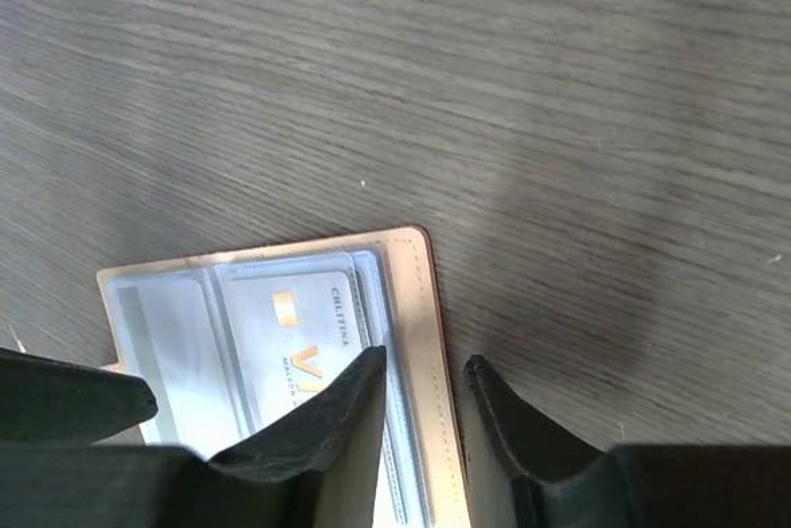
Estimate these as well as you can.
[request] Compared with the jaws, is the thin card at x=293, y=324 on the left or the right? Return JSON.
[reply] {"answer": "left"}
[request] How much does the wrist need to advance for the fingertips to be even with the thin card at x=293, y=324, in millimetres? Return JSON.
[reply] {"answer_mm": 20}
